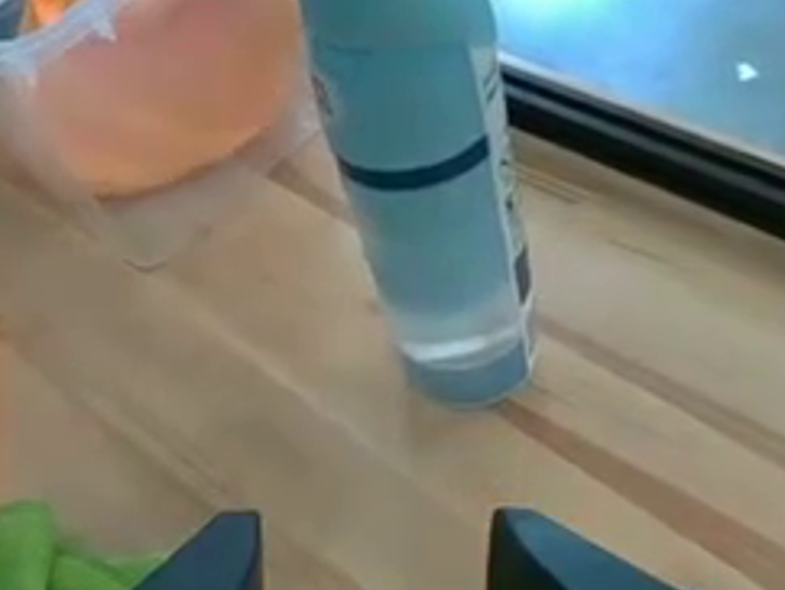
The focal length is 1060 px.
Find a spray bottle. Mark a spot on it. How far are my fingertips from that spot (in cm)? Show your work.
Where the fingertips would meet: at (394, 555), depth: about 10.9 cm
Spray bottle: at (397, 14), depth: about 29.8 cm
Ahead = object depth - fingertip depth = 29.8 - 10.9 = 18.9 cm
Right of the fingertips: about 1.9 cm
Down from the fingertips: about -12.1 cm
Straight-line distance = sqrt(ahead^2 + right^2 + down^2) = sqrt(18.9^2 + 1.9^2 + (-12.1)^2) = 22.5 cm
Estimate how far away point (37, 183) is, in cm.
58.5
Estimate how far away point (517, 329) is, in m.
0.41
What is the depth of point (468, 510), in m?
0.41
